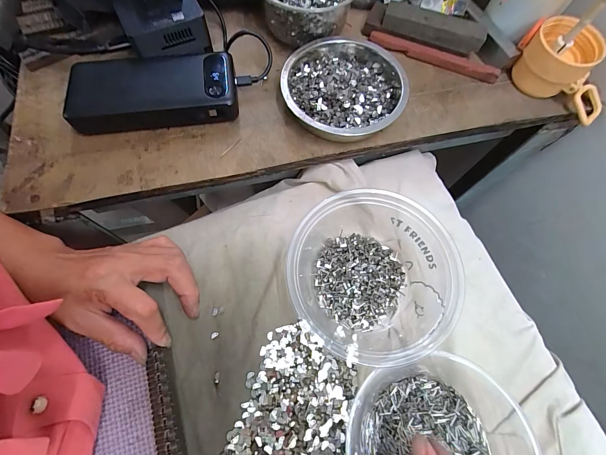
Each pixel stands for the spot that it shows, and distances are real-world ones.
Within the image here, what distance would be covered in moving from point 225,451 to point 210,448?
0.012m

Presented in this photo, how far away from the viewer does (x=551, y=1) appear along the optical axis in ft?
0.979

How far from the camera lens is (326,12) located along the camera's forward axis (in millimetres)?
290

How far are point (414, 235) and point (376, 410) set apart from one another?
16.4 centimetres

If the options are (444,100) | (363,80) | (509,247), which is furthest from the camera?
(509,247)

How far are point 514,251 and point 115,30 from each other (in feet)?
2.117

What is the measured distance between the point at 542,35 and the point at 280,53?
10.50 inches

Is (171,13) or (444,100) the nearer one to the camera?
(171,13)

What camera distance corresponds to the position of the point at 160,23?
292 millimetres

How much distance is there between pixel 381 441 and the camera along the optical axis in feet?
0.727

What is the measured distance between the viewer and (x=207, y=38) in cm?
32.3

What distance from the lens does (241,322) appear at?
0.846ft

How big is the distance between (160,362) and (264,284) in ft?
0.330

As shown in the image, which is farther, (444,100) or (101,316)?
(444,100)

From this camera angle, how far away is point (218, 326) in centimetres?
25.6

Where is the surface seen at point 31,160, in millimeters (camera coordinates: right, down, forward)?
(-256, -64, 282)

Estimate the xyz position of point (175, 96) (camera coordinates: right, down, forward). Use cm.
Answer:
(-12.4, -12.7, 29.0)

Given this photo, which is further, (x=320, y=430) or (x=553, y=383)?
(x=553, y=383)

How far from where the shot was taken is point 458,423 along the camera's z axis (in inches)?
8.92

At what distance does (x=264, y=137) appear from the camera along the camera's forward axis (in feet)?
0.982

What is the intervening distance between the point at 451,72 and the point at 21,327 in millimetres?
442

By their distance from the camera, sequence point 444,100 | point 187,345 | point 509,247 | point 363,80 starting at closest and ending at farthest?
point 187,345 → point 363,80 → point 444,100 → point 509,247

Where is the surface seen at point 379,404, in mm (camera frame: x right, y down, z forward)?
(60, 138, 233)
